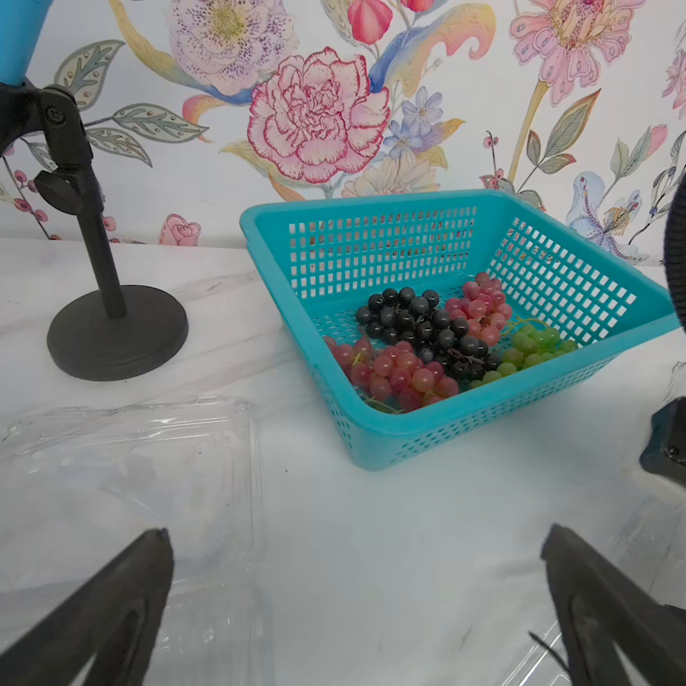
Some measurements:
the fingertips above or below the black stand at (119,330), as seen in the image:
below
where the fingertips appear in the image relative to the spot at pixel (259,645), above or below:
above
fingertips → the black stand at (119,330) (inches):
12.7
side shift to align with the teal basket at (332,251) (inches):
1.1 to the left
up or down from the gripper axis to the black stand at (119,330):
down
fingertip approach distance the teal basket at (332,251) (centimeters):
33.3
